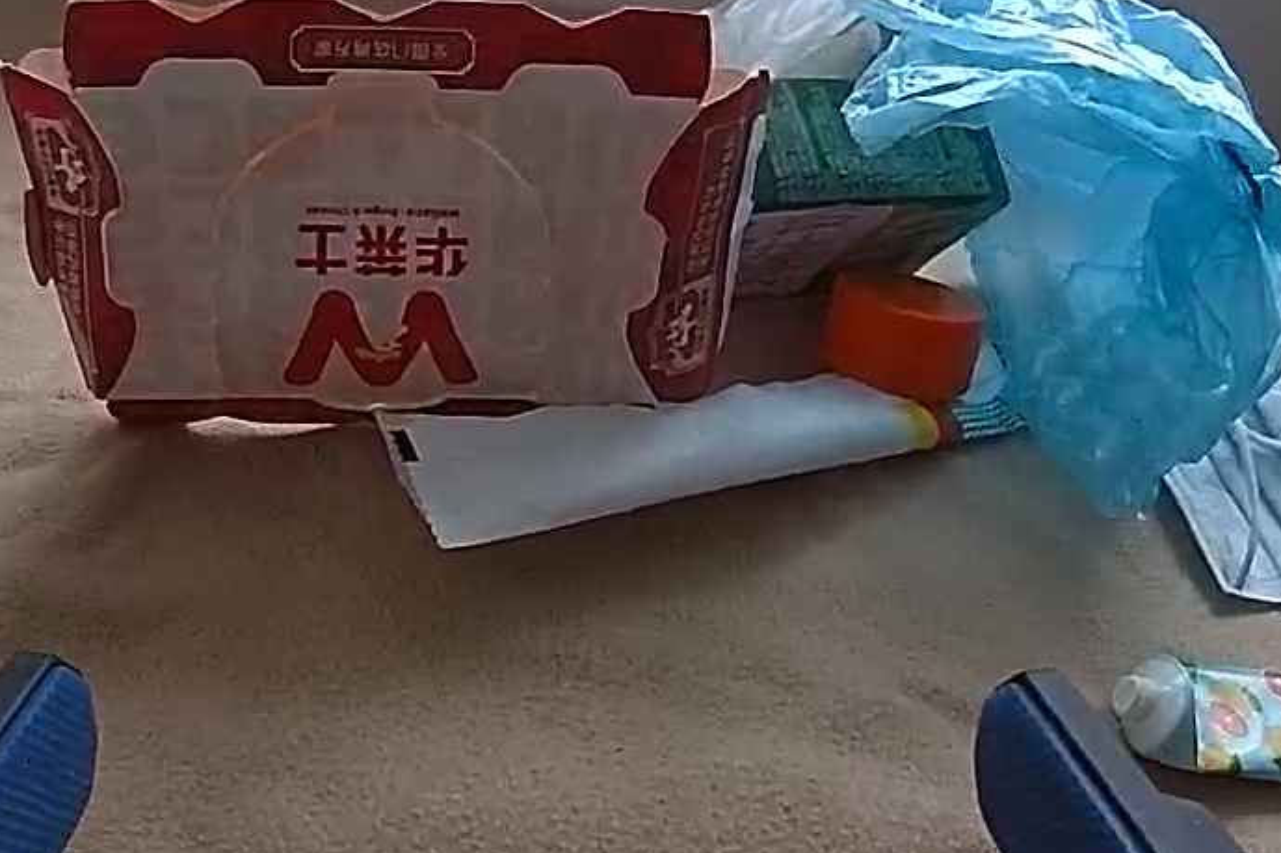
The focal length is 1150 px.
<question>If the white envelope were shoved straight away from the printed tube, which way would it slide in the camera's view, right or left?</question>
<answer>left</answer>
<question>Pulling the blue plastic bag at column 1118, row 225 to centre it in the picture: is the leading edge its left or right side?</question>
<answer>left</answer>
<question>Turn the picture a quarter turn clockwise: would the white envelope be below or above the printed tube?</question>
<answer>above</answer>
<question>To move the blue plastic bag at column 1118, row 225 toward the frame edge it is already nearest, should the wrist yaw right or left?</question>
<answer>left</answer>
<question>After turning this image 90 degrees to the left, is the red-and-white paper carton at column 383, row 216 in the bottom or top half?</question>
<answer>bottom</answer>
